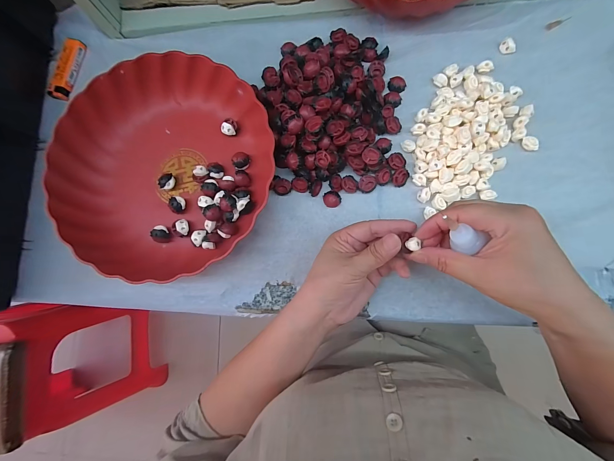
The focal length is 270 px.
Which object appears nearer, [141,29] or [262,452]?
[262,452]

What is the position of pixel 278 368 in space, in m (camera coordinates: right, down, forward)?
(-0.029, 0.138, 0.269)

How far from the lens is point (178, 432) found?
0.270m

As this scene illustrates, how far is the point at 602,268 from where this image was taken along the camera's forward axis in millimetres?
275

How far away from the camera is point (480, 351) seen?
383 millimetres

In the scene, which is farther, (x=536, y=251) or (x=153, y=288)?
(x=153, y=288)

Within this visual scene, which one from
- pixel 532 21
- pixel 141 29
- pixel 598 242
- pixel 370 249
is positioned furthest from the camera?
pixel 141 29

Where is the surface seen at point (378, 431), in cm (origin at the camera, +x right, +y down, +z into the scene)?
(5.2, 14.8, 19.9)

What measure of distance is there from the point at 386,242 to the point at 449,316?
124 millimetres

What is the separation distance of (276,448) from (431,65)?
16.10 inches

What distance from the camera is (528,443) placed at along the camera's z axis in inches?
7.24

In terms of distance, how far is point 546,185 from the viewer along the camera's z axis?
0.290 metres

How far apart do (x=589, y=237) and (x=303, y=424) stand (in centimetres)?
33.2

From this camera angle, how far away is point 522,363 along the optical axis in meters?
0.393

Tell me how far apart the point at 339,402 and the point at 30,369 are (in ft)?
2.653

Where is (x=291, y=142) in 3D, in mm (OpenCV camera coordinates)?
(-16, -92, 284)

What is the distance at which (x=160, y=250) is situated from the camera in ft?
1.024

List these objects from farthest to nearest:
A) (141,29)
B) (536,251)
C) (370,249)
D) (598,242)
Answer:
1. (141,29)
2. (598,242)
3. (370,249)
4. (536,251)

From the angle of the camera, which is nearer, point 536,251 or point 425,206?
point 536,251

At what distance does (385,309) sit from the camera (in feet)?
0.955

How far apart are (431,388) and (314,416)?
101mm

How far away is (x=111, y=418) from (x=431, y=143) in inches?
67.74

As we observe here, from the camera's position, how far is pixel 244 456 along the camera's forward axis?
0.657ft
